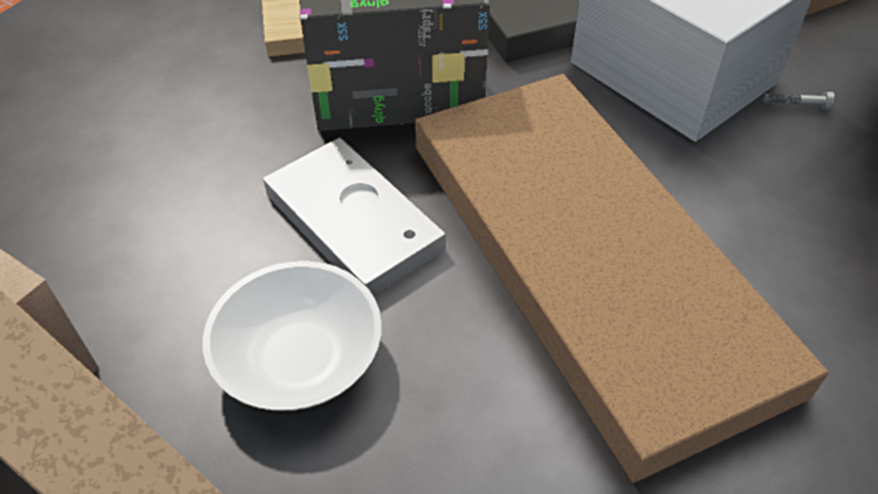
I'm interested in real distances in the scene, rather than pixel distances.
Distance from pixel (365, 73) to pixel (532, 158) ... 11.0 centimeters
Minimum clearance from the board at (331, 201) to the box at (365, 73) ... 2.2 centimeters
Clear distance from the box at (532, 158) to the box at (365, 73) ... 0.8 centimeters
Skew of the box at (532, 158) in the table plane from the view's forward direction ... 24°
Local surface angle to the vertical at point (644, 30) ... 0°
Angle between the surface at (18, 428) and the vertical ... 58°
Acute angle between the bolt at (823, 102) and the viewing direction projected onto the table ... 85°
